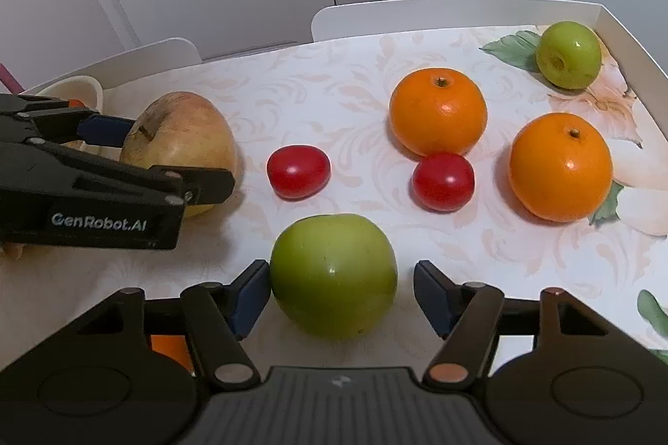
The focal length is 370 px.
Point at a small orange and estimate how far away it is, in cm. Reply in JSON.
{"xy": [436, 106], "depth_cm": 19.0}
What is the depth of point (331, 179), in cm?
21.9
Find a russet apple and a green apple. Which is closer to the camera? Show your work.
Russet apple: at (183, 130), depth ≈ 17.5 cm
Green apple: at (333, 268), depth ≈ 12.0 cm
Comparison: 12.0 < 17.5
Closer to the camera: green apple
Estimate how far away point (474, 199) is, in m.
0.197
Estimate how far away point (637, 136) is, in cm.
20.4
